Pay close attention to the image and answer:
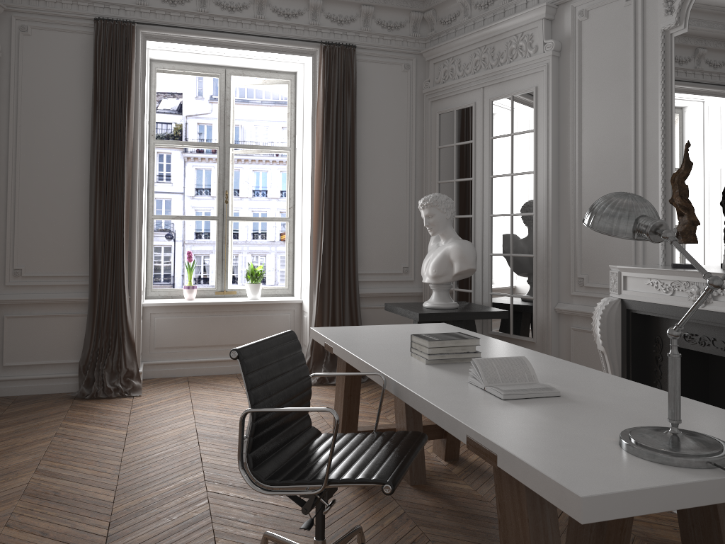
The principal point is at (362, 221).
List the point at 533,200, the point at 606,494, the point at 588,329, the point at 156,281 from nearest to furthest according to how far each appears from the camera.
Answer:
the point at 606,494, the point at 588,329, the point at 533,200, the point at 156,281

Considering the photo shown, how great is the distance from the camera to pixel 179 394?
5160 millimetres

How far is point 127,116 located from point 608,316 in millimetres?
4068

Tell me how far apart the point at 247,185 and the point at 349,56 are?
12.4ft

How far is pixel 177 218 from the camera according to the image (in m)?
6.13

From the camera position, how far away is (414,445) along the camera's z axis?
225 centimetres

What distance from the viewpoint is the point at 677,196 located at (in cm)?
365

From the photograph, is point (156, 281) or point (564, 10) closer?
point (564, 10)

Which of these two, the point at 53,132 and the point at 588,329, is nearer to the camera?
the point at 588,329

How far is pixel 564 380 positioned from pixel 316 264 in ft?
11.5

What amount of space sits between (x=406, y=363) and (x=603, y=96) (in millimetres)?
2813

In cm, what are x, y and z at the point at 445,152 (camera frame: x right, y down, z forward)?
(78, -64, 589)

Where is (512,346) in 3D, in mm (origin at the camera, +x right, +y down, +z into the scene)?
(779, 646, 3239)

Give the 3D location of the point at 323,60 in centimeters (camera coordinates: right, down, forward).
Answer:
(-37, -150, 584)

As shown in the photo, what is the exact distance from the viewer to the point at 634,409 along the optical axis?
6.71 feet

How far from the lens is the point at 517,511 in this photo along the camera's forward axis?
5.67ft

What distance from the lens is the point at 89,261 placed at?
5229mm

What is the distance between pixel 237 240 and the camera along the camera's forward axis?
914cm

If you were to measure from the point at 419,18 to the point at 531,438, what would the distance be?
511cm

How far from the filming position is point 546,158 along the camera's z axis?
485 centimetres

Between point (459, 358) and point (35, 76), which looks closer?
point (459, 358)

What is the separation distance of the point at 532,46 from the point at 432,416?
3751 millimetres

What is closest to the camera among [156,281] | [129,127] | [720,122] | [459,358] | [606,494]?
[606,494]
